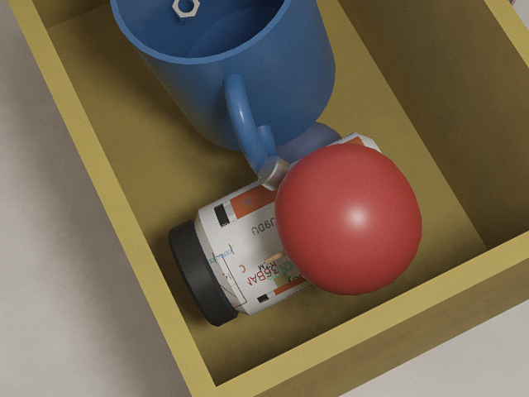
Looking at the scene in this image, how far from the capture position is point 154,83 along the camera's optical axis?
1.935 ft

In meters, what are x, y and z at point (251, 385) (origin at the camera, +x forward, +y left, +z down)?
(0.361, 0.005, 0.072)

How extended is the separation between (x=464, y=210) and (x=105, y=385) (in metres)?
0.234

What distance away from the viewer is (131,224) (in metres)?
0.383

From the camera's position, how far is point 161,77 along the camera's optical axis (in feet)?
1.473

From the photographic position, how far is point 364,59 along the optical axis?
1.951 ft

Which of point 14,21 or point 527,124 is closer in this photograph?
point 527,124

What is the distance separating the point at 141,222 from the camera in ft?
1.833

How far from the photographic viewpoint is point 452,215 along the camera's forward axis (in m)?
0.559

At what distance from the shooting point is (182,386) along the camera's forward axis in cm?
52.9

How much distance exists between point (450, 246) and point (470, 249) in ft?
0.038

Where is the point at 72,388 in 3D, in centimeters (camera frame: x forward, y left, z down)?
(52.9, 10.9, 10.7)

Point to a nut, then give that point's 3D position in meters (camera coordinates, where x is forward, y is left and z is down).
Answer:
(188, 15), at (0.494, 0.040, -0.097)

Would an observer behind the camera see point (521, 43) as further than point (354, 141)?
No

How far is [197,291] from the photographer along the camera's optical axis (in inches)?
18.13

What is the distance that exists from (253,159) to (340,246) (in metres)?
0.077

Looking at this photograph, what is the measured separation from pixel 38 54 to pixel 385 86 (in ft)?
0.822

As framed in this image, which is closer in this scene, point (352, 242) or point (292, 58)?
point (352, 242)
